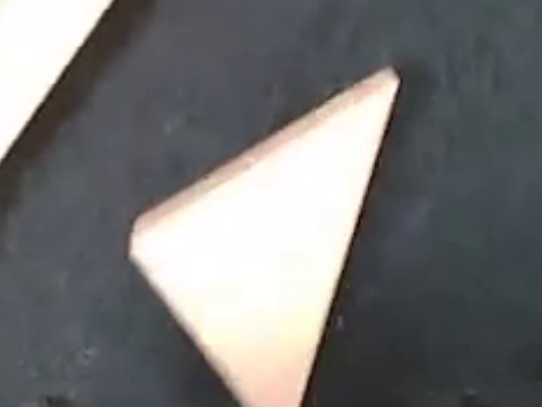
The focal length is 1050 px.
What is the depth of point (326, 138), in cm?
12.7
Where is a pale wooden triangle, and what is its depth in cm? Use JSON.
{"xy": [243, 254], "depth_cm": 13.6}
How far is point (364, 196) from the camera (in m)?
0.141
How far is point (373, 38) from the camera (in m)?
0.130
